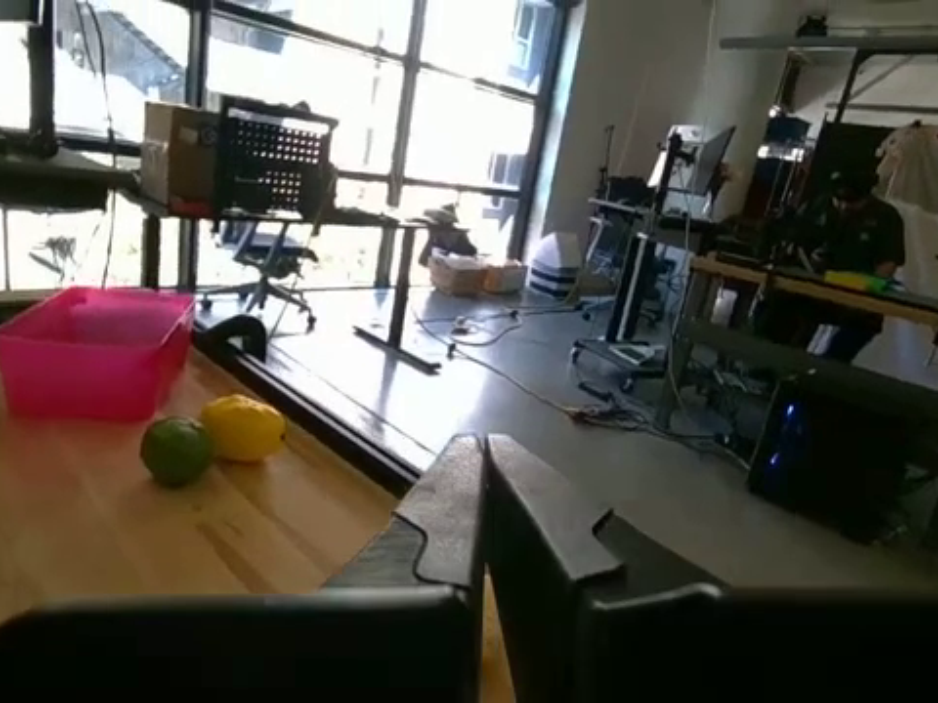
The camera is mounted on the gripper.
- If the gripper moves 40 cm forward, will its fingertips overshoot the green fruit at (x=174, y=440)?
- yes
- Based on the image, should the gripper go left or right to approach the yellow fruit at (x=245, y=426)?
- left
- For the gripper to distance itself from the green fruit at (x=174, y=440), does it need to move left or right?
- right
